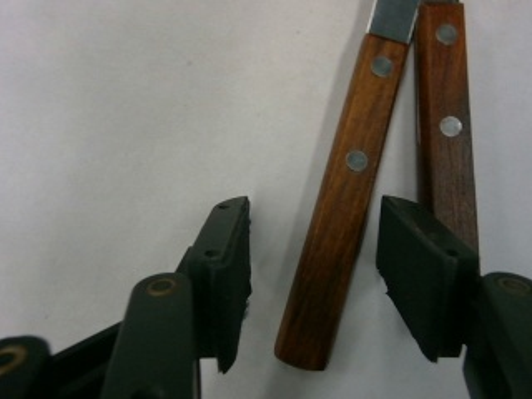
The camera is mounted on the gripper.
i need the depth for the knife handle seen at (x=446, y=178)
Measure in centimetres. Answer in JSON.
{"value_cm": 10.4}
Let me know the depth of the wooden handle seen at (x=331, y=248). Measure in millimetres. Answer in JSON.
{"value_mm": 106}
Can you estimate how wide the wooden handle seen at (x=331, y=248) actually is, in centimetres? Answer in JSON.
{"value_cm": 1.4}
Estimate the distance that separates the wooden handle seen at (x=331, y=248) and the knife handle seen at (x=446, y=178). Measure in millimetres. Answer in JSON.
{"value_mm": 39}
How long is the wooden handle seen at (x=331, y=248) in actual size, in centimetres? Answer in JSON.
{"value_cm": 10.1}
